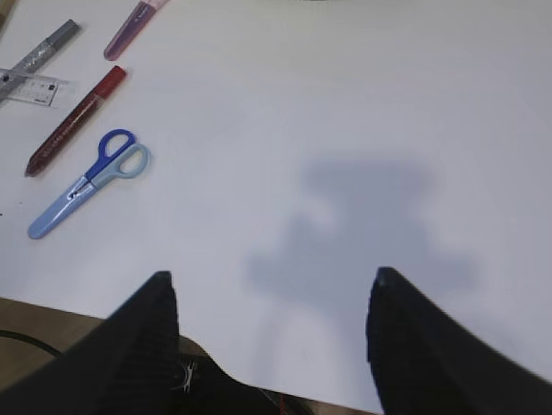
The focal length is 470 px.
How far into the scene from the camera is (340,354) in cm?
35.7

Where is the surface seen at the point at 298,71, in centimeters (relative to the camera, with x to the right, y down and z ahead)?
(2.1, -12.5, 42.4)

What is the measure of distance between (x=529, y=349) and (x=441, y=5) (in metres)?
0.299

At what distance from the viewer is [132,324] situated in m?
0.091

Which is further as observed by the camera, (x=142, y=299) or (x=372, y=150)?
(x=372, y=150)

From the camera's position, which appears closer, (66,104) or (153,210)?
(153,210)

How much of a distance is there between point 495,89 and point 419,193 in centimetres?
11.4

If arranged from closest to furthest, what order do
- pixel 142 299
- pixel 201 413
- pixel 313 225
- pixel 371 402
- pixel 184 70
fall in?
pixel 142 299 → pixel 371 402 → pixel 313 225 → pixel 184 70 → pixel 201 413

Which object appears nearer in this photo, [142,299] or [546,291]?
[142,299]

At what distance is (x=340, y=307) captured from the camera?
365 millimetres

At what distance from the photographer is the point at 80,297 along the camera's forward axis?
39.2 cm

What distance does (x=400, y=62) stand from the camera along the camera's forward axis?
1.358 ft

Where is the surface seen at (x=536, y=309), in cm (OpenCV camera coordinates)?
(18.9, 7.4, 34.8)

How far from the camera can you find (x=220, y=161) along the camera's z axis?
41.0cm

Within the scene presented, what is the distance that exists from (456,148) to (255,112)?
0.174 m

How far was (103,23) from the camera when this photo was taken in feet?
1.519

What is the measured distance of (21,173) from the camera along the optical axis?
1.407 ft

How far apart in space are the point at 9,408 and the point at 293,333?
1.018ft

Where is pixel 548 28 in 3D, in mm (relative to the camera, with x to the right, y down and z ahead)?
(238, -157, 405)

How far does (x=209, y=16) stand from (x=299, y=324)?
0.989ft

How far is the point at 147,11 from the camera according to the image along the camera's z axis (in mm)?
453

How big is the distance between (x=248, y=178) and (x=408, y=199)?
13.4cm

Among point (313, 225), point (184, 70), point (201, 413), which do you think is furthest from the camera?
point (201, 413)
